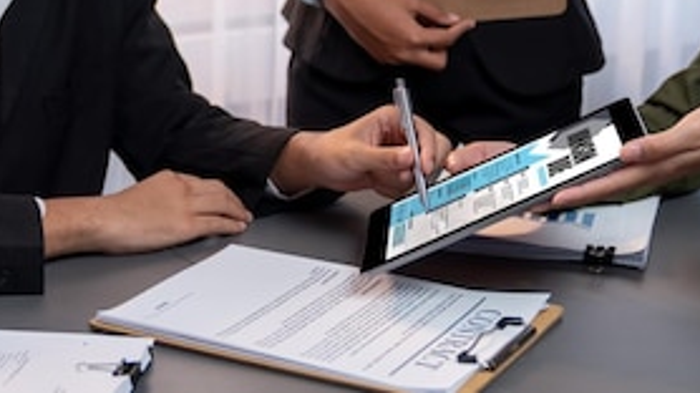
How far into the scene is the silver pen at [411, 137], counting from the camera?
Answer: 2.18 m
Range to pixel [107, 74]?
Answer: 2.44 m
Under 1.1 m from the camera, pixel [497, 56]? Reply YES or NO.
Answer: NO
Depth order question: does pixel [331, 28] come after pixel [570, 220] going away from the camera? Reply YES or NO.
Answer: YES
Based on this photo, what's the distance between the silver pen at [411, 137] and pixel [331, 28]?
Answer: 0.46 m
